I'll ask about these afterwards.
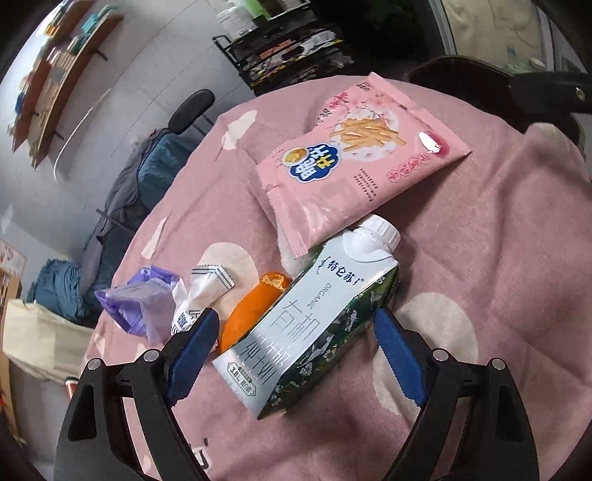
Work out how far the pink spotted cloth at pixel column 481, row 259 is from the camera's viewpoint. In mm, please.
79 mm
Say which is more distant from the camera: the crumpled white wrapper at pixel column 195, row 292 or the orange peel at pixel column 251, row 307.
the crumpled white wrapper
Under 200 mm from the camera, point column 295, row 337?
yes
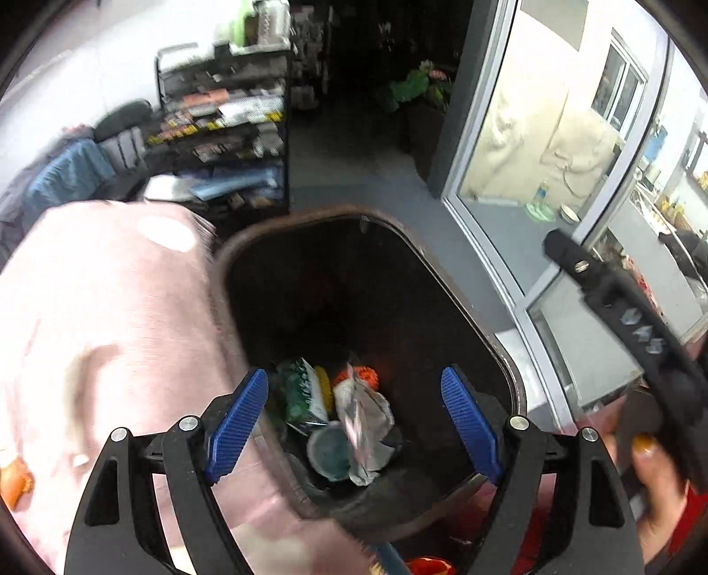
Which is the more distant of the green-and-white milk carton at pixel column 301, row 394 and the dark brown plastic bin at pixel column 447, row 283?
the green-and-white milk carton
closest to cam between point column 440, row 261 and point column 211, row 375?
point column 211, row 375
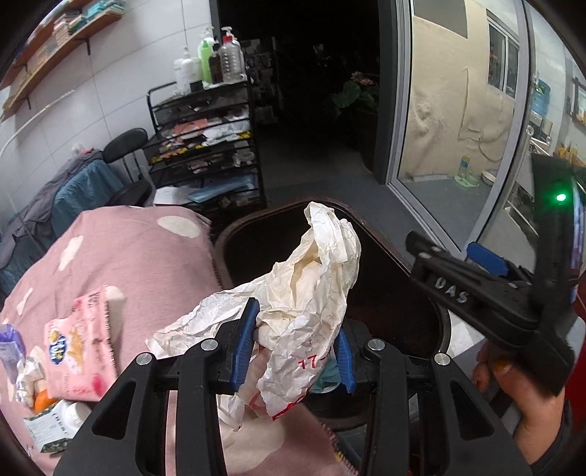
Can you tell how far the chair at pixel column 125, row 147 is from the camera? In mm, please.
871 mm
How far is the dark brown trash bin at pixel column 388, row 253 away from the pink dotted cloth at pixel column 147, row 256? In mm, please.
293 mm
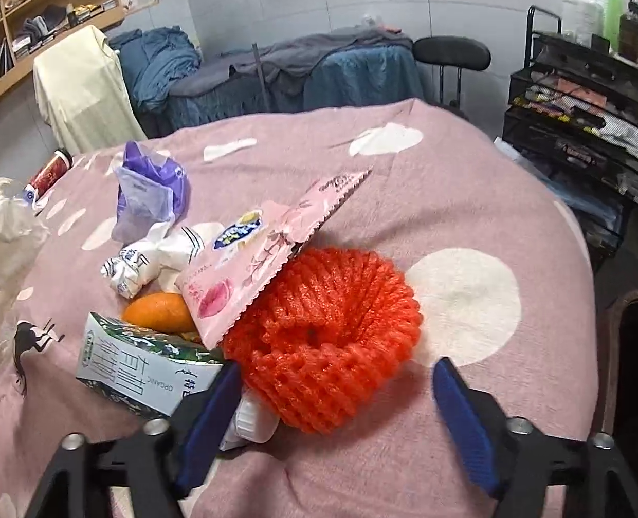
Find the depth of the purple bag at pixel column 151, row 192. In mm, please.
259 mm
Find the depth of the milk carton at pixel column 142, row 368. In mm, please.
142 mm
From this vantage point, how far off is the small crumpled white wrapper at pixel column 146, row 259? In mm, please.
218 mm
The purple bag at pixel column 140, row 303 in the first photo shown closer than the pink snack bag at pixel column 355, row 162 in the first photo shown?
no
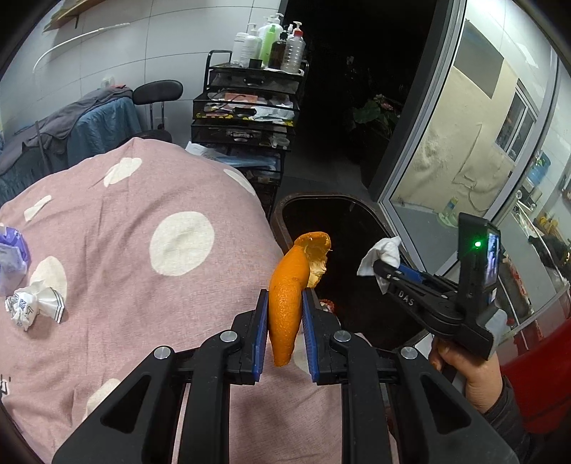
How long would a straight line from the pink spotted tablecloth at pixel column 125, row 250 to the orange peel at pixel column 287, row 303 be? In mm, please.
181 mm
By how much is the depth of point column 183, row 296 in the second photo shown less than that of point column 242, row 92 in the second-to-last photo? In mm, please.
811 mm
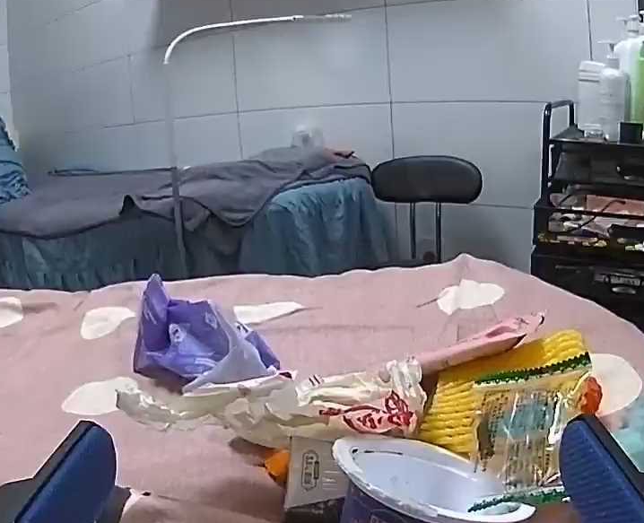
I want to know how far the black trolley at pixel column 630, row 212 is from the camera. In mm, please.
809 mm
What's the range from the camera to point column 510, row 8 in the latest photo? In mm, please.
1336 mm
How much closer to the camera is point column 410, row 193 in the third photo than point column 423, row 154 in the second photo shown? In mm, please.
379 mm
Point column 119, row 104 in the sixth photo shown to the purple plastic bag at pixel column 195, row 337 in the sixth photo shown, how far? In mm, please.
2130 mm
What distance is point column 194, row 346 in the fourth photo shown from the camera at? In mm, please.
157 mm
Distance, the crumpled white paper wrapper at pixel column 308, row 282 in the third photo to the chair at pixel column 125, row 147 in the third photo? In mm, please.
1314 mm
